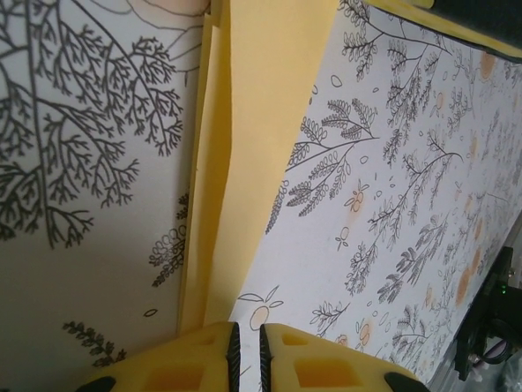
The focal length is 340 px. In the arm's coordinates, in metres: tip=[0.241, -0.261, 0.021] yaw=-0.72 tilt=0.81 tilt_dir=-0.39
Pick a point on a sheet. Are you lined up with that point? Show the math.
Sheet: at (397, 205)
Going straight down, the gripper lands at: (229, 327)
Gap right in the picture ≈ 0.113 m
Gap up in the picture ≈ 0.020 m
Picture right, in the arm's axes = (cos(yaw), sin(yaw)) = (cos(-0.72), sin(-0.72)) = (0.752, -0.659)
Picture up, in the arm's axes = (-sin(yaw), cos(yaw)) = (0.659, 0.752)
Move = gap right * picture right + gap up * picture up = 0.113 * (0.752, -0.659) + 0.020 * (0.659, 0.752) = (0.098, -0.059) m
Goal = tip + move = (0.241, -0.261) + (0.098, -0.059) = (0.339, -0.320) m
Distance to move = sqrt(0.098^2 + (-0.059)^2) = 0.114 m
Lined up (within 0.02 m)? 0.114 >= 0.02, so no
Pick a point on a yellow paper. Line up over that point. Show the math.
Yellow paper: at (278, 35)
Going straight down, the gripper lands at: (229, 327)
Gap right in the picture ≈ 0.014 m
Gap up in the picture ≈ 0.080 m
Picture right, in the arm's axes = (cos(yaw), sin(yaw)) = (cos(-0.72), sin(-0.72)) = (0.752, -0.659)
Picture up, in the arm's axes = (-sin(yaw), cos(yaw)) = (0.659, 0.752)
Move = gap right * picture right + gap up * picture up = 0.014 * (0.752, -0.659) + 0.080 * (0.659, 0.752) = (0.063, 0.051) m
Goal = tip + move = (0.241, -0.261) + (0.063, 0.051) = (0.304, -0.210) m
Distance to move = sqrt(0.063^2 + 0.051^2) = 0.081 m
Lined up before the move (within 0.02 m)? 0.081 >= 0.02, so no
